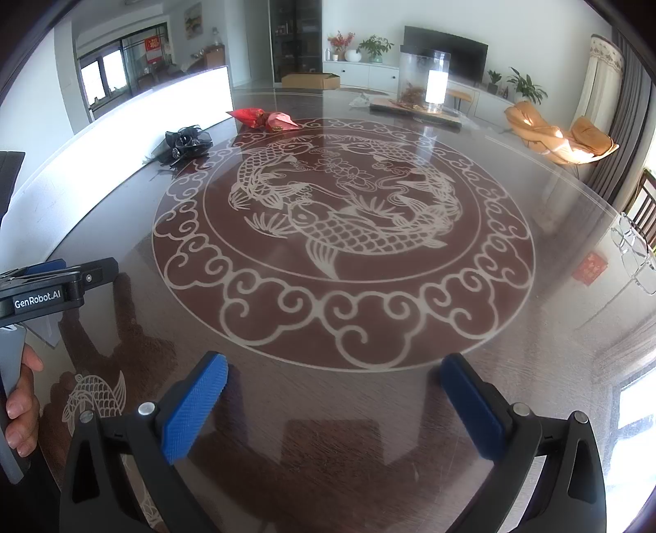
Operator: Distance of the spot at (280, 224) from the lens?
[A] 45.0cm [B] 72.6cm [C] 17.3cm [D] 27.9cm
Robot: [C]
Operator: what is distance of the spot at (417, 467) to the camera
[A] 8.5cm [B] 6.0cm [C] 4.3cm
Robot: [A]
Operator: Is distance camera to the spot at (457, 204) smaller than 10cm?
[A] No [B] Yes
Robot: [A]
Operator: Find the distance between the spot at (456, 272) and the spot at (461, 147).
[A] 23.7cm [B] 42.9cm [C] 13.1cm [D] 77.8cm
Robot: [A]
